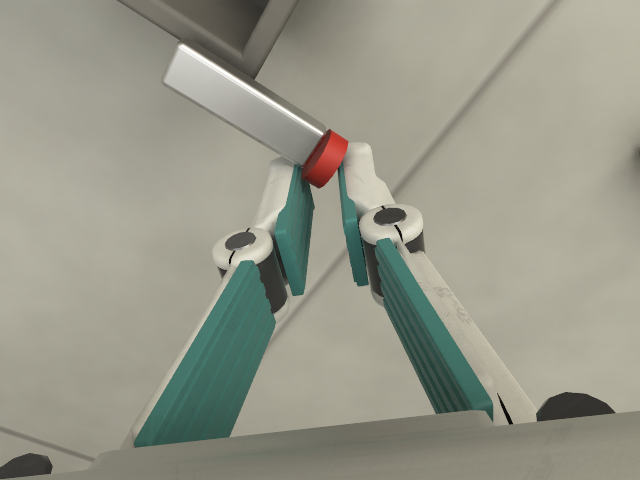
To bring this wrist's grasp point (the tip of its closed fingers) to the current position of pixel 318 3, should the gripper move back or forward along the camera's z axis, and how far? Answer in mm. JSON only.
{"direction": "forward", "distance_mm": 67}

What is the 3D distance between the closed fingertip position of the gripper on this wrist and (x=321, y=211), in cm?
13.4

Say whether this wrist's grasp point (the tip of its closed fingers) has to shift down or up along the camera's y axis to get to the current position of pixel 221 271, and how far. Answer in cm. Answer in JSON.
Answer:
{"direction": "down", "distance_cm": 2.4}

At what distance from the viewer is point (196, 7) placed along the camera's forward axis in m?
0.168

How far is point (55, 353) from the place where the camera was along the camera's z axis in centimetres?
38.3

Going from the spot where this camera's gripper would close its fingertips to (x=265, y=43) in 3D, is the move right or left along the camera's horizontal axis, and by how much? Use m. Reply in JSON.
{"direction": "left", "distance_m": 0.020}

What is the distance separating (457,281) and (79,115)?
267mm

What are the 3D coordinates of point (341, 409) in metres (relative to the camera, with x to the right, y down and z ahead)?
(0.019, 0.150, 0.416)

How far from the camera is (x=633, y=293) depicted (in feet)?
1.112

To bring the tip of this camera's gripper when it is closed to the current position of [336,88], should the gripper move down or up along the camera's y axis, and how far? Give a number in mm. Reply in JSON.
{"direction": "up", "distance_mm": 69}

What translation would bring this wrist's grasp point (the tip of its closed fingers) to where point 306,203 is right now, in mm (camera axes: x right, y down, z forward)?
(-7, 2, 1)

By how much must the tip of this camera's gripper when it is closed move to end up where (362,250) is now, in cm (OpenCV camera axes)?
(1.1, 1.9, -3.6)

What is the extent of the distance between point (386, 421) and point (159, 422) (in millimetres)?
44

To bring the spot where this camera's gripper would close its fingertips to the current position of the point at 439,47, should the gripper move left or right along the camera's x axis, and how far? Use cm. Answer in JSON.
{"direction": "right", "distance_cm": 6.2}

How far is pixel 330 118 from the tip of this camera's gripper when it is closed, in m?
0.114

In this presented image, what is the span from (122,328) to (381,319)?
202 millimetres

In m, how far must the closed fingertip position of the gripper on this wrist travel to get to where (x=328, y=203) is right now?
0.131

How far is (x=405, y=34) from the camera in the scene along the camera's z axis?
24.6 cm

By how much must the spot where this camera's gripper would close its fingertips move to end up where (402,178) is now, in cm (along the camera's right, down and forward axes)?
(5.0, -2.3, 12.0)

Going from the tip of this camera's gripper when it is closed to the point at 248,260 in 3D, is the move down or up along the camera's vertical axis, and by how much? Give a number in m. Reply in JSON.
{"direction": "down", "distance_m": 0.021}
